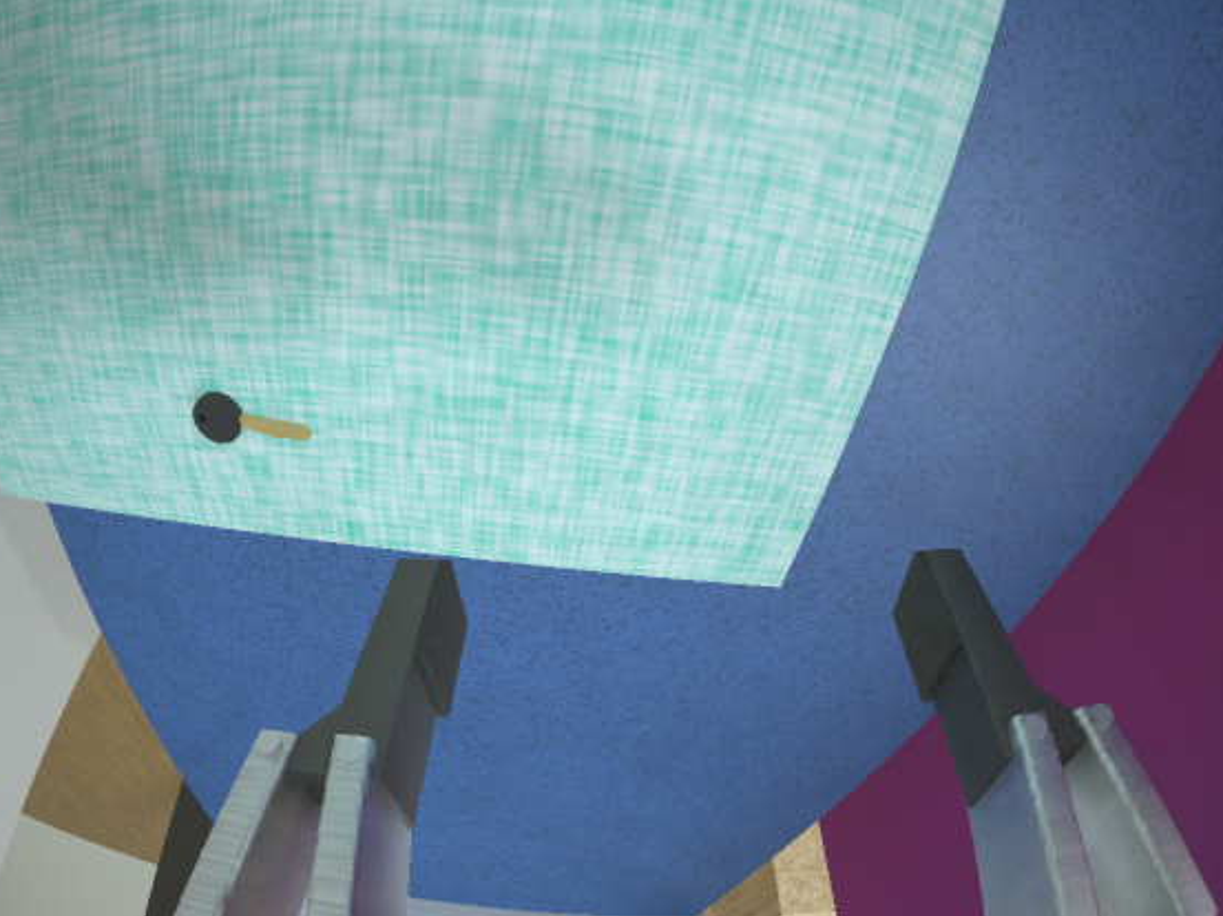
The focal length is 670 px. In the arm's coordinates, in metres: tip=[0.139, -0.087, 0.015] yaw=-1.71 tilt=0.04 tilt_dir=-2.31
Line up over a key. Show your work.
Key: at (233, 421)
Going straight down, the gripper lands at: (654, 355)
Gap right in the picture ≈ -0.154 m
Gap up in the picture ≈ -0.012 m
Picture right, in the arm's axes = (cos(yaw), sin(yaw)) = (cos(-1.71), sin(-1.71)) = (-0.139, -0.990)
Picture up, in the arm's axes = (-sin(yaw), cos(yaw)) = (0.990, -0.139)
Move = gap right * picture right + gap up * picture up = -0.154 * (-0.139, -0.990) + (-0.012) * (0.990, -0.139) = (0.010, 0.154) m
Target = tip + move = (0.139, -0.087) + (0.010, 0.154) = (0.149, 0.067) m
Length of the move = sqrt(0.010^2 + 0.154^2) = 0.154 m
Lined up already (within 0.02 m)? 0.154 >= 0.02, so no
